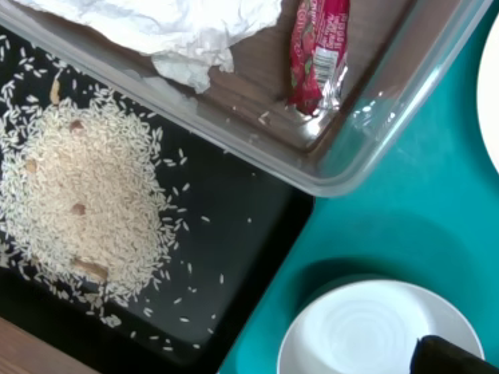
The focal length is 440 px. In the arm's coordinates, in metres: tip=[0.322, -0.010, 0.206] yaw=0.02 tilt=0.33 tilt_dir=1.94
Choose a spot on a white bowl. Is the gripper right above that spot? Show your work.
White bowl: at (353, 334)
Where the gripper would land: (241, 199)
Error right in the picture: about 0.080 m
Error up in the picture: about -0.094 m
Picture right, in the arm's axes = (cos(yaw), sin(yaw)) = (cos(0.02), sin(0.02)) = (1.000, 0.020)
Picture up, in the arm's axes = (-sin(yaw), cos(yaw)) = (-0.020, 1.000)
Move = error right * picture right + error up * picture up = 0.080 * (1.000, 0.020) + (-0.094) * (-0.020, 1.000) = (0.082, -0.092) m
New position = tip + move = (0.322, -0.010) + (0.082, -0.092) = (0.404, -0.102) m
Length of the move = sqrt(0.082^2 + (-0.092)^2) = 0.123 m
Lined up (within 0.02 m)? 0.123 >= 0.02, so no
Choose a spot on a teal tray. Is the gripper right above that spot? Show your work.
Teal tray: at (434, 227)
Where the gripper would land: (241, 199)
Error right in the picture: about 0.129 m
Error up in the picture: about -0.016 m
Picture right, in the arm's axes = (cos(yaw), sin(yaw)) = (cos(0.02), sin(0.02)) = (1.000, 0.020)
Picture up, in the arm's axes = (-sin(yaw), cos(yaw)) = (-0.020, 1.000)
Move = error right * picture right + error up * picture up = 0.129 * (1.000, 0.020) + (-0.016) * (-0.020, 1.000) = (0.129, -0.013) m
New position = tip + move = (0.322, -0.010) + (0.129, -0.013) = (0.451, -0.023) m
Length of the move = sqrt(0.129^2 + (-0.013)^2) = 0.130 m
Lined up (within 0.02 m)? 0.130 >= 0.02, so no
